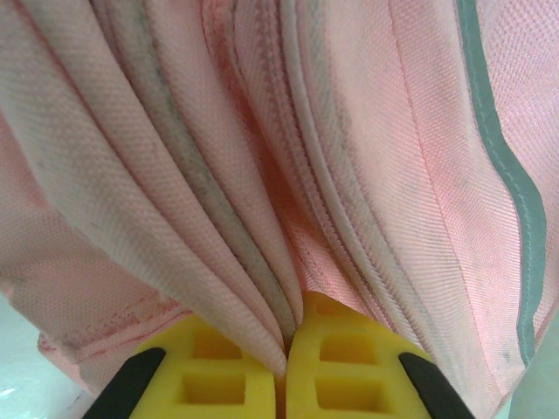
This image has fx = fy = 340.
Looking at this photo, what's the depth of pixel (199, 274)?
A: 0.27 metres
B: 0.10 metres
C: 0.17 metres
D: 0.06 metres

D

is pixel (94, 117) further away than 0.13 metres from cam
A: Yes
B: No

B

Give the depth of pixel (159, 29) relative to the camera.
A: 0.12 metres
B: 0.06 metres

B

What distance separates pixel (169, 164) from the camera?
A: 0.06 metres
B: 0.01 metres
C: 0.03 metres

A

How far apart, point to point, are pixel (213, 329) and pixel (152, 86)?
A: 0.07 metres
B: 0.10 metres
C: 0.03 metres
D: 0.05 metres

D

